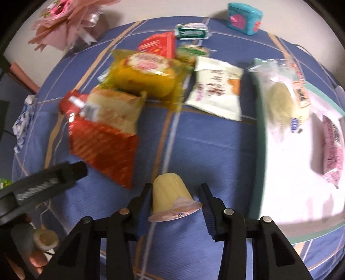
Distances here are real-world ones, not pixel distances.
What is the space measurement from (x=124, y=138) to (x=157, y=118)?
0.167 feet

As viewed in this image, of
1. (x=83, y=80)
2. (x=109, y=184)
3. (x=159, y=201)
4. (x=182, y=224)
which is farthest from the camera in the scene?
(x=83, y=80)

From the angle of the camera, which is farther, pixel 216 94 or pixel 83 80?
pixel 83 80

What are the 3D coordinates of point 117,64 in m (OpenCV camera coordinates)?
(-0.062, -0.095, 0.112)

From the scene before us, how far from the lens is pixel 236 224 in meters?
0.062

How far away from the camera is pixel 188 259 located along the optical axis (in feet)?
0.343

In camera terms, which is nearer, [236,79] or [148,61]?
[148,61]

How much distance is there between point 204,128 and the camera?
0.141 meters

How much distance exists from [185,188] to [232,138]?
7.5 centimetres

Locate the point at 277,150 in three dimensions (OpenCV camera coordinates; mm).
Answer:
(119, -1, 121)

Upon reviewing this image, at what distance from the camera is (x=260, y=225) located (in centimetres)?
6.2

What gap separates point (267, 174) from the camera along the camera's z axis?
0.093m

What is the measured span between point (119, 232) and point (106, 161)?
0.298ft

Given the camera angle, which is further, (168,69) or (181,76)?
(181,76)

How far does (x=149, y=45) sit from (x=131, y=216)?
0.195 meters

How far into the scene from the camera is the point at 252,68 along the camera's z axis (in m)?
0.127

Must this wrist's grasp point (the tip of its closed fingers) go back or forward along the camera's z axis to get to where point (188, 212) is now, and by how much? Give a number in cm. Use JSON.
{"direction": "back", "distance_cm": 2.4}

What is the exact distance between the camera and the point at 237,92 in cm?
12.9

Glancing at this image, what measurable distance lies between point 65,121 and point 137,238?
237 mm

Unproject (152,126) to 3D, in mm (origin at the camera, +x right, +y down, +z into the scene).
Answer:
(-26, -29, 150)

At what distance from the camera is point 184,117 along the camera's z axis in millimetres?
148

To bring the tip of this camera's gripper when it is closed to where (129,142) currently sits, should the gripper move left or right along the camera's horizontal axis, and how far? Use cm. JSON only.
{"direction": "left", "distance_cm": 4.2}

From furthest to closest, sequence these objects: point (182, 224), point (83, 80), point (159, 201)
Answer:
point (83, 80), point (182, 224), point (159, 201)

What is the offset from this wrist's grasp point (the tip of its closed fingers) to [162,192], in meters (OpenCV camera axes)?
(-0.010, -0.004, -0.029)

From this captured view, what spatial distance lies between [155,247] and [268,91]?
0.697ft

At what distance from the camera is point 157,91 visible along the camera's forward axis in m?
0.135

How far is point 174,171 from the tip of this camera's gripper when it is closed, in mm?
17
